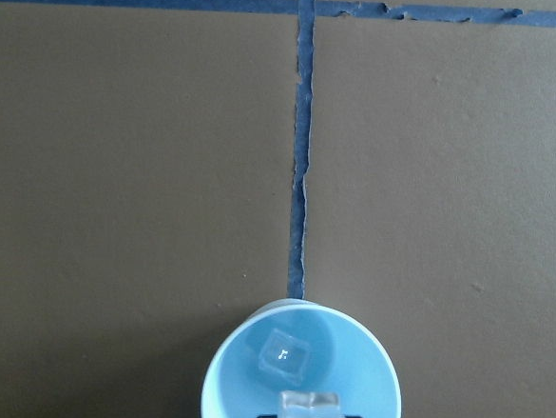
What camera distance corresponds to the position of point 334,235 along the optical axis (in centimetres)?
25.8

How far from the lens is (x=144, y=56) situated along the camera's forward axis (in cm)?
25.9

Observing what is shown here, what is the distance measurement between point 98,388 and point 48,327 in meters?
0.045

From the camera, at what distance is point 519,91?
0.871 ft

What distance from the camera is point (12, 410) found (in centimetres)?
24.6

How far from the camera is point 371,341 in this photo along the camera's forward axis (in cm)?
19.6

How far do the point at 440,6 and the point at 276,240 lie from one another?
0.567 feet

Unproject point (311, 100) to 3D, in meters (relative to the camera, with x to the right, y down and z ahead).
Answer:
(0.020, -0.064, 0.261)

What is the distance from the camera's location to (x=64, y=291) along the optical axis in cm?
25.0

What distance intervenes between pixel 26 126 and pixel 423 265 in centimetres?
24.6

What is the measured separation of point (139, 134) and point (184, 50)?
0.057 meters

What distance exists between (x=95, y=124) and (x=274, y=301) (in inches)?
5.78

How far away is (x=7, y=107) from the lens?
0.254 meters

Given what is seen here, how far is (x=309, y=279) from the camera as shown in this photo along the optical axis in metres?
0.256

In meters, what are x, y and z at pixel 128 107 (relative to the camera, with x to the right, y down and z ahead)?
(-0.088, -0.060, 0.257)

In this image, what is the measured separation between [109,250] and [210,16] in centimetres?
15.0

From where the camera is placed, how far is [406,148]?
261 mm

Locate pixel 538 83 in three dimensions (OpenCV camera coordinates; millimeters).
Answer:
(157, -76, 266)
